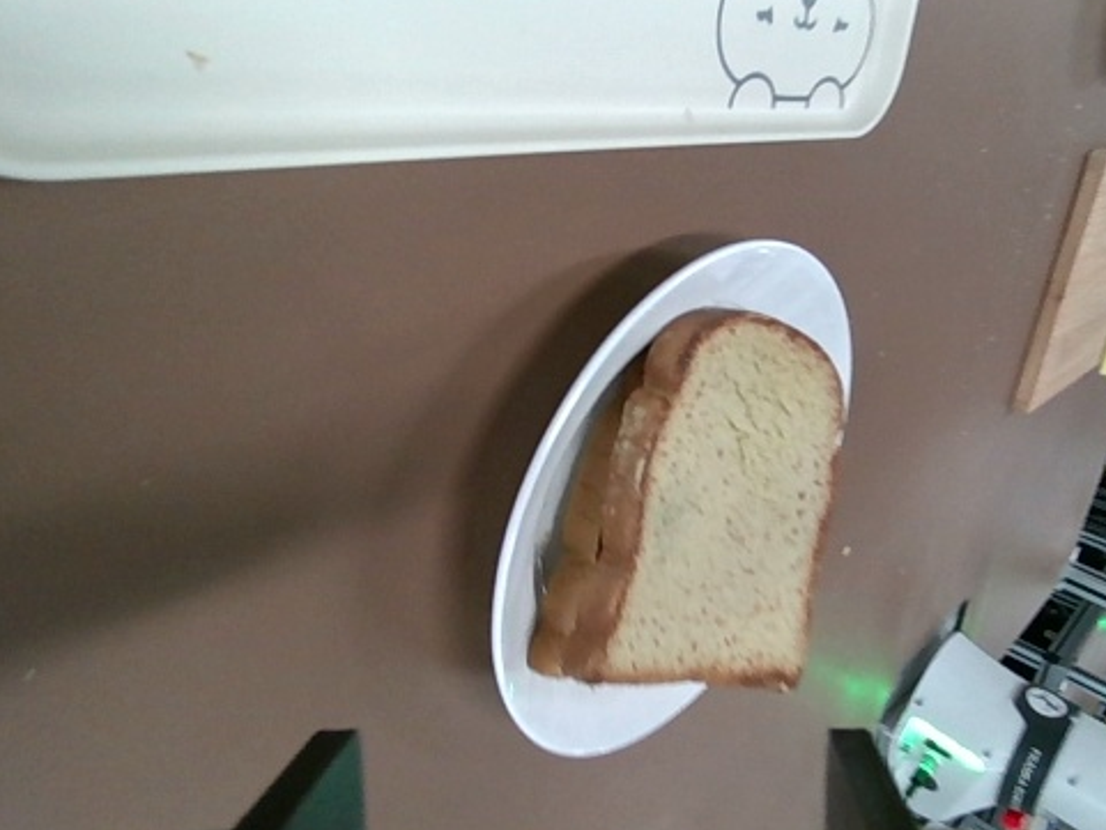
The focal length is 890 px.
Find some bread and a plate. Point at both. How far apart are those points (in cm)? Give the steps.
Bread: at (681, 580), depth ≈ 32.1 cm
Plate: at (778, 281), depth ≈ 35.5 cm
Difference in the image plane ≈ 12.0 cm
Depth difference = 35.5 − 32.1 = 3.4 cm
Distance = √(difference in the image plane² + depth difference²) = √(12.0² + 3.4²) = 12.5 cm
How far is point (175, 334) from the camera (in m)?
0.203
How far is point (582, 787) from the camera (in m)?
0.430
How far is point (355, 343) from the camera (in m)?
0.242
